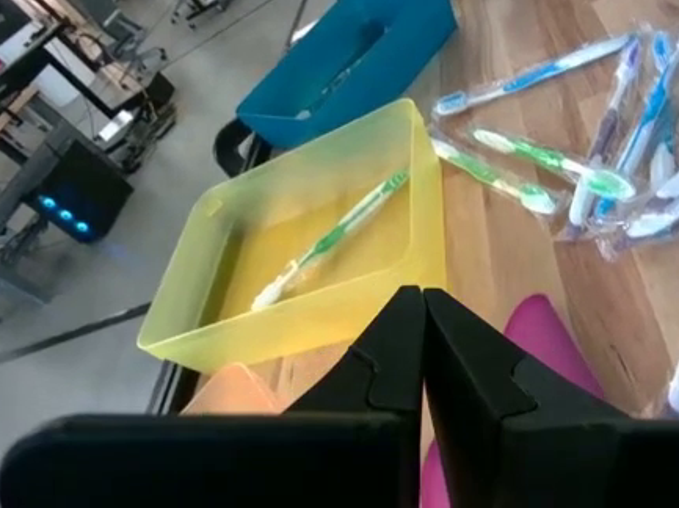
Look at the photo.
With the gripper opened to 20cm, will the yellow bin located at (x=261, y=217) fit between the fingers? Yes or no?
No
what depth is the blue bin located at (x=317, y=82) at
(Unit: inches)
29.1in
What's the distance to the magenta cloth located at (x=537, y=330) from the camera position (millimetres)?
301mm
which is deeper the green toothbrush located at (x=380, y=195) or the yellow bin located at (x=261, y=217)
The yellow bin
